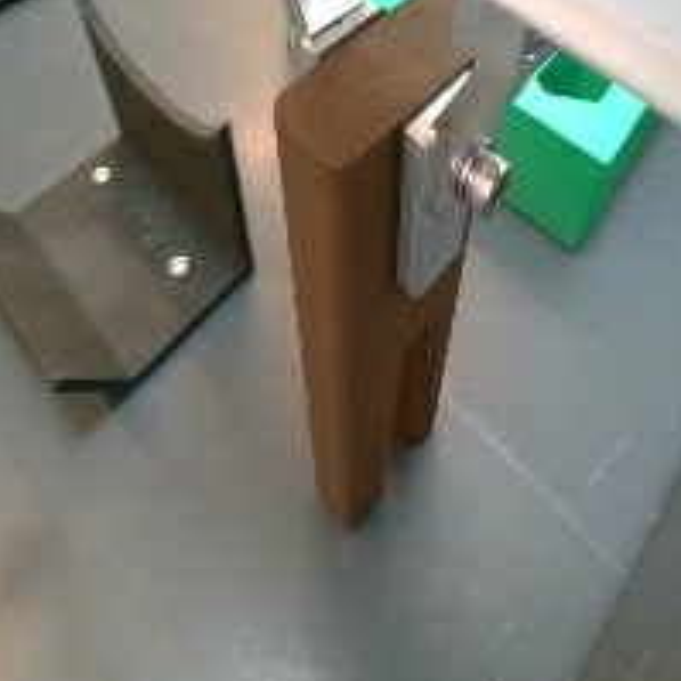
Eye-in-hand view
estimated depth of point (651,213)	30.7 centimetres
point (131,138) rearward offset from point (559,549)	9.4 centimetres
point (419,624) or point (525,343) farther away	Point (525,343)
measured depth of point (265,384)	26.4 centimetres
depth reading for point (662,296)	28.2 centimetres
